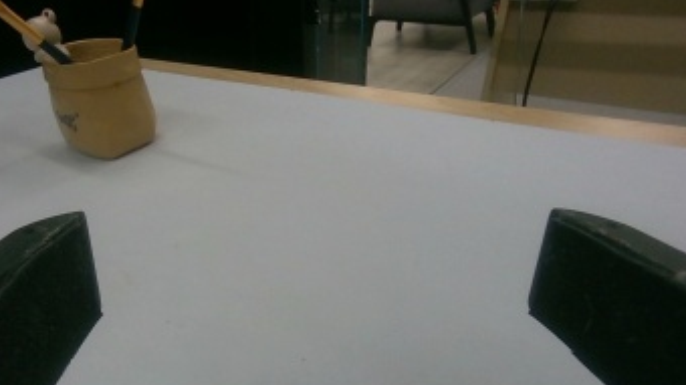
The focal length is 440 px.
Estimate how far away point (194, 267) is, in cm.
23.9
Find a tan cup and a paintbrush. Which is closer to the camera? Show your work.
Tan cup: pixel (99, 91), depth ≈ 32.6 cm
Paintbrush: pixel (19, 25), depth ≈ 29.3 cm
Comparison: 29.3 < 32.6
Closer: paintbrush
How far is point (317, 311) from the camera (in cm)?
20.6
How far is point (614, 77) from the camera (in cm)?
124.5
